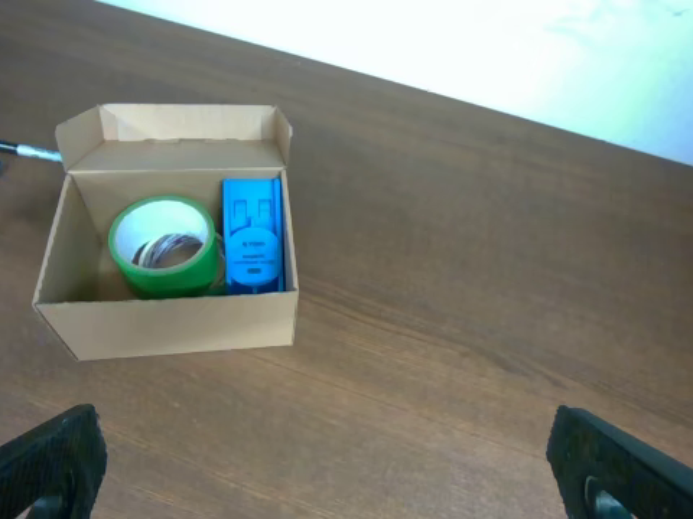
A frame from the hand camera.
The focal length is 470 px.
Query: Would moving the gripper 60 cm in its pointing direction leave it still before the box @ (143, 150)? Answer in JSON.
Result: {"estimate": false}
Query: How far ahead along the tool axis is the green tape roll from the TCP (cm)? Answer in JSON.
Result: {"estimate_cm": 34.2}
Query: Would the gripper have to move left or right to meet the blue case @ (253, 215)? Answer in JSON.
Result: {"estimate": "left"}
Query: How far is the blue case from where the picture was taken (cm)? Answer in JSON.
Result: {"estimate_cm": 43.1}
